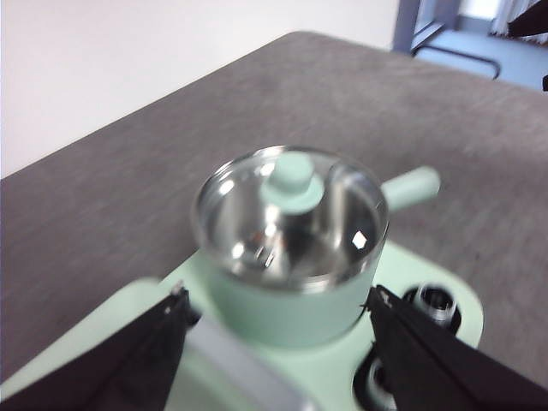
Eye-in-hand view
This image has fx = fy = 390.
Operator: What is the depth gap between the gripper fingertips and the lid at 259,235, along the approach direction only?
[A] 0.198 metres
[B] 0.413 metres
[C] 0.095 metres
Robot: [A] 0.198 metres
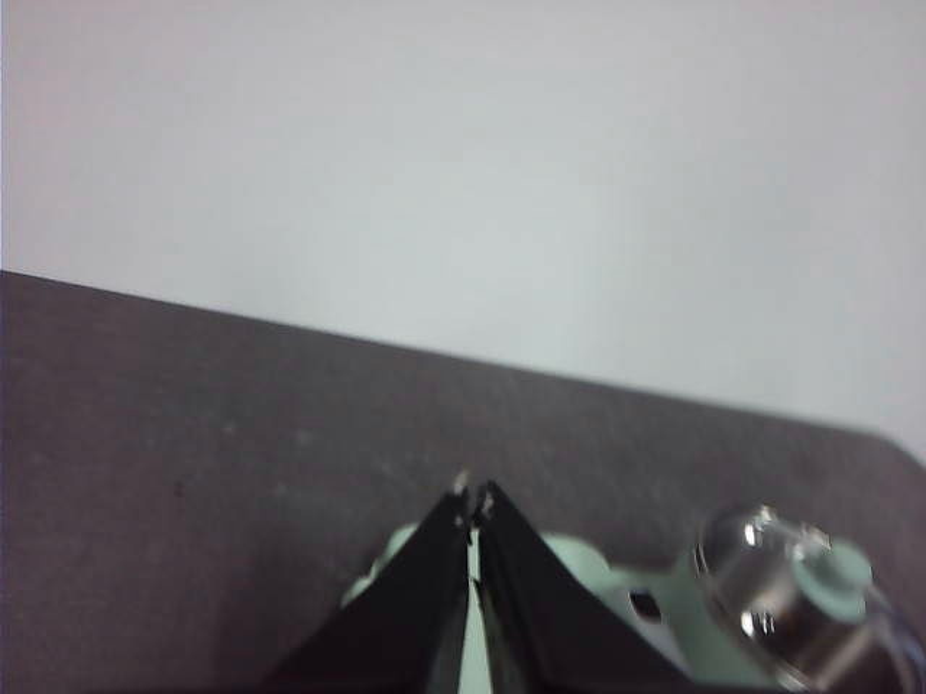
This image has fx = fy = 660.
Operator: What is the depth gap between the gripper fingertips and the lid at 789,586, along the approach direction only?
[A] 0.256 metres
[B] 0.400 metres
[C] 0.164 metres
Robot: [A] 0.256 metres
